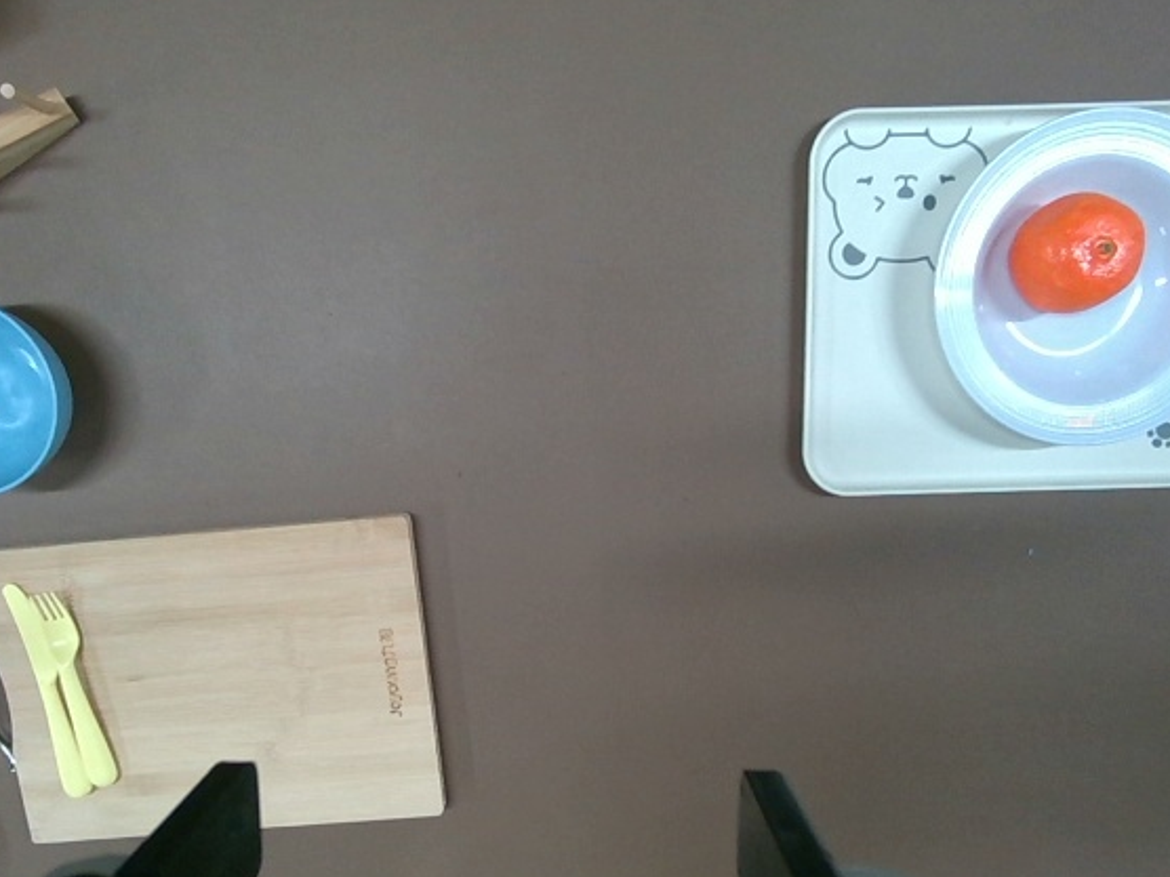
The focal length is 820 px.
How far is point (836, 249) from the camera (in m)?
0.572
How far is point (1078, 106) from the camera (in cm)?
55.8
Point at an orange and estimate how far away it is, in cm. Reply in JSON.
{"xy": [1076, 255], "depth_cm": 52.4}
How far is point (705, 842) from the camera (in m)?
0.652
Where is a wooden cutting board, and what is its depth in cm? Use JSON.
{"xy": [266, 646], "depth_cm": 61.3}
